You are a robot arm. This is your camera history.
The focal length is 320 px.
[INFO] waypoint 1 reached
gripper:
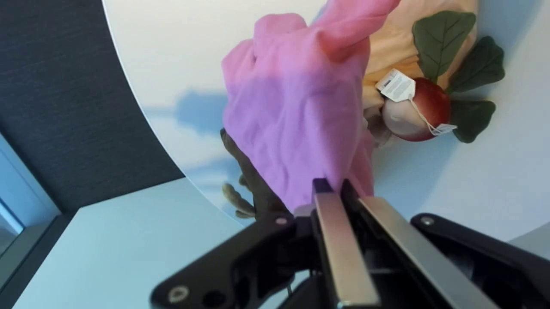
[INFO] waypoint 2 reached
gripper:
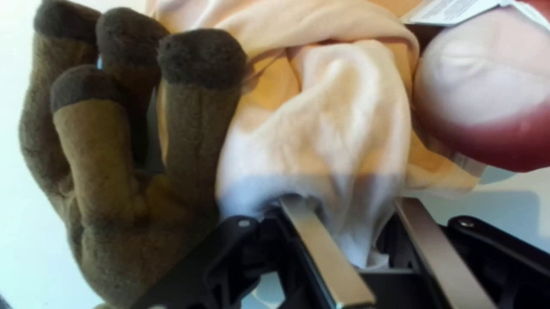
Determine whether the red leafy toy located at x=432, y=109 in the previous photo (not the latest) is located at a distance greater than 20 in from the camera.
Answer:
Nope.
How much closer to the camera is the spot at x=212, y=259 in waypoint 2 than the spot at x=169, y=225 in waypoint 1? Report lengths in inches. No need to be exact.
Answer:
46
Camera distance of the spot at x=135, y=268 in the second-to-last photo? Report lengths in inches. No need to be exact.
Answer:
43
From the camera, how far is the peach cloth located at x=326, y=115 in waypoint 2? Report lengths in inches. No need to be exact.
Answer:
5
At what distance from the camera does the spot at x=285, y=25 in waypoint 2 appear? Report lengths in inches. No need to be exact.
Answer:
5
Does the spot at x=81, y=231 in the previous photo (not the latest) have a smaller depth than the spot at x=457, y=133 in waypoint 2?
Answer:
Nope.
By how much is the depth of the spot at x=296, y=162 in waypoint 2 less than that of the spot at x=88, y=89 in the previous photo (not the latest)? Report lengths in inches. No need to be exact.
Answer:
47
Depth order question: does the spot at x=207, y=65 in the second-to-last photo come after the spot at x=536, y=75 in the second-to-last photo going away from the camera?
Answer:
Nope.
